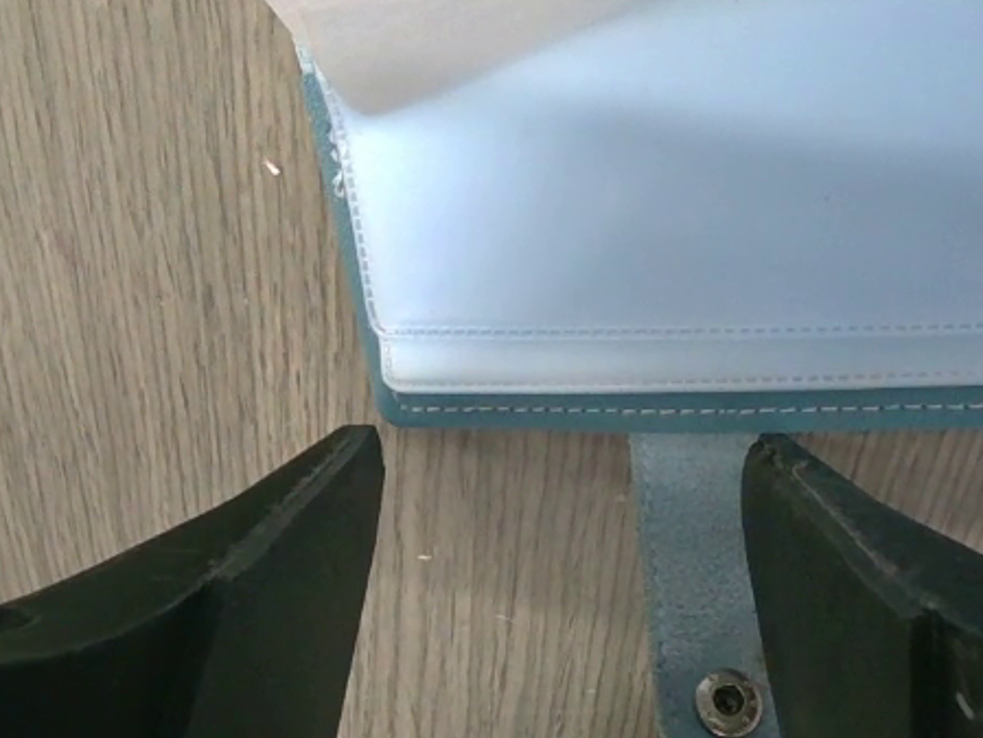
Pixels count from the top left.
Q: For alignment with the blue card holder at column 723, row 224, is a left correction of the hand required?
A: no
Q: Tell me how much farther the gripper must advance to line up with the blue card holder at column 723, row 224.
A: ~9 millimetres
